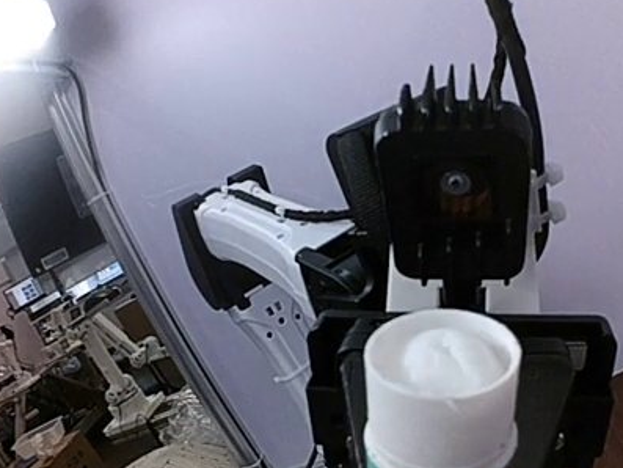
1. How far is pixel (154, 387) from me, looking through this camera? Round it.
140 centimeters
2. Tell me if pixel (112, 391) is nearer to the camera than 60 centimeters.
no
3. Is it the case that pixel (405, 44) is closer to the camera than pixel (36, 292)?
yes
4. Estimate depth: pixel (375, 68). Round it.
64 centimeters
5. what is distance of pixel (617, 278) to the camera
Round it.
65 centimeters
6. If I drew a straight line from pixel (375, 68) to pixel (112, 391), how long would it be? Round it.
110 centimeters
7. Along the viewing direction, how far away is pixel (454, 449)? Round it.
6 centimeters
